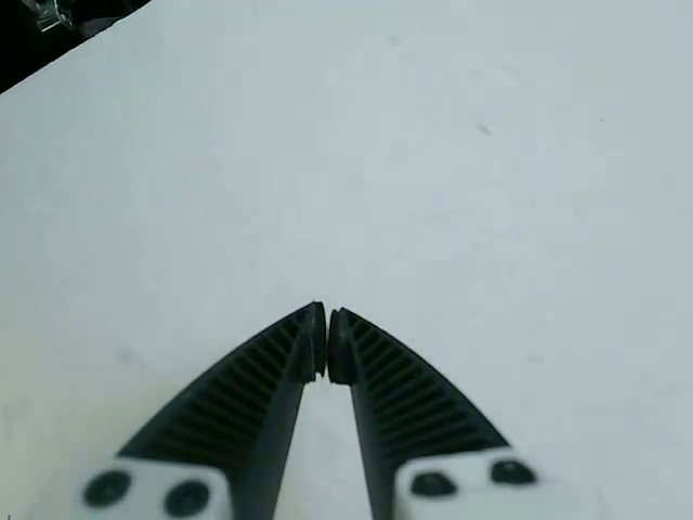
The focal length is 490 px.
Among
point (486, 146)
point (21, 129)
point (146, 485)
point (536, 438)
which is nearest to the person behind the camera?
point (146, 485)

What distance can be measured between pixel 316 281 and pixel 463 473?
0.163 metres

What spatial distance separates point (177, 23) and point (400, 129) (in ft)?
0.595

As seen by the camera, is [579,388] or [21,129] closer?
[579,388]

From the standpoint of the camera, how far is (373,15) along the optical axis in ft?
0.976

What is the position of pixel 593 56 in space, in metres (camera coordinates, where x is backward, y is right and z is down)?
(-0.256, 0.124, -0.106)

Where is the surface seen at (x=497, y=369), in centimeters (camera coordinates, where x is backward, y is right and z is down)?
(-20.4, 5.8, 4.6)

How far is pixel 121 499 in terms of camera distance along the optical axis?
7.2 cm

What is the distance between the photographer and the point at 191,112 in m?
0.294

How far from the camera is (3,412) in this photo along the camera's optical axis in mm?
239

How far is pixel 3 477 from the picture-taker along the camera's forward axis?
0.226m

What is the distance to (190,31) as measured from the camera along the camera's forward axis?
323 millimetres

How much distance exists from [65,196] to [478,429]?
0.283 meters

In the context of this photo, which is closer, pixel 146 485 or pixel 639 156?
pixel 146 485

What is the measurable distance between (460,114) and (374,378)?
0.622 ft

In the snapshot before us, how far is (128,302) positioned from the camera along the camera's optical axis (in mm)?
250

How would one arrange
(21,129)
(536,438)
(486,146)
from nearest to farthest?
(536,438), (486,146), (21,129)

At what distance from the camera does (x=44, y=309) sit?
25.9 cm

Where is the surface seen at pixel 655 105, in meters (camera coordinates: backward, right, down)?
(-0.239, 0.145, -0.075)

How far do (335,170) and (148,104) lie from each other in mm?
134

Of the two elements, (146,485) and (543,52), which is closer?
(146,485)

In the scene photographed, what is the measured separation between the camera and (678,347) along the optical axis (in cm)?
19.5

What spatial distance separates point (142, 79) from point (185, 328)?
17.4cm
